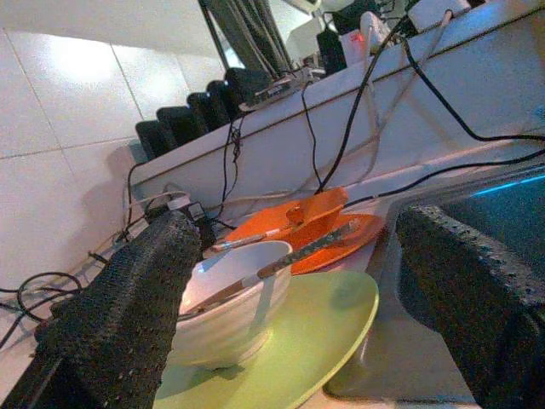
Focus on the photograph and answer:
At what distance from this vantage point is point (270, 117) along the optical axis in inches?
25.37

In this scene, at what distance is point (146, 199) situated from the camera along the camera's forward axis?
84.4cm

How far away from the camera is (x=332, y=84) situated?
0.58 meters

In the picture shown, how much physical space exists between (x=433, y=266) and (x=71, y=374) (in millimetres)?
80

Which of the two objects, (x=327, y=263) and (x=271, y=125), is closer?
(x=327, y=263)

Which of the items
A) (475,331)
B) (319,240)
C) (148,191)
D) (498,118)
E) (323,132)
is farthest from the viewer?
(148,191)

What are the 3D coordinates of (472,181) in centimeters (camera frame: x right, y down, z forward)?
(29.3, -3.5, 51.2)

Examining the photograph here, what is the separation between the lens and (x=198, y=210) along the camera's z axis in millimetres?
760

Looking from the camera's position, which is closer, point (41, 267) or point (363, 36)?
point (363, 36)

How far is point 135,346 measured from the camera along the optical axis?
0.07 meters

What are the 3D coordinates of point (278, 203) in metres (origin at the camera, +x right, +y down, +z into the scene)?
(0.008, -0.003, 0.698)

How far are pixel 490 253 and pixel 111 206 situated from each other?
873 millimetres

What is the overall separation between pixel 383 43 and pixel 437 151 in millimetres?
194

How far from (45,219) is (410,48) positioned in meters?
0.75

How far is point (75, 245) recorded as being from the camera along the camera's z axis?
0.73 meters

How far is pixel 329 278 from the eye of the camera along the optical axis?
0.34 metres

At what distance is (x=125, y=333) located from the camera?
0.07m

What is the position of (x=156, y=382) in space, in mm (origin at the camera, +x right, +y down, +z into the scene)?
(-26, 39, 76)

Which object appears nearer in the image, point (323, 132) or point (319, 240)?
point (319, 240)

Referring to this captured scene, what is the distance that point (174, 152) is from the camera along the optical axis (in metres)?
0.78

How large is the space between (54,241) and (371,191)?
638mm

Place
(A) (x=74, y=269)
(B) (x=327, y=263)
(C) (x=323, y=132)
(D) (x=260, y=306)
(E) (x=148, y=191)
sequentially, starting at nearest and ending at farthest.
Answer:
(D) (x=260, y=306), (B) (x=327, y=263), (C) (x=323, y=132), (A) (x=74, y=269), (E) (x=148, y=191)

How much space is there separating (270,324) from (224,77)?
60.0 cm
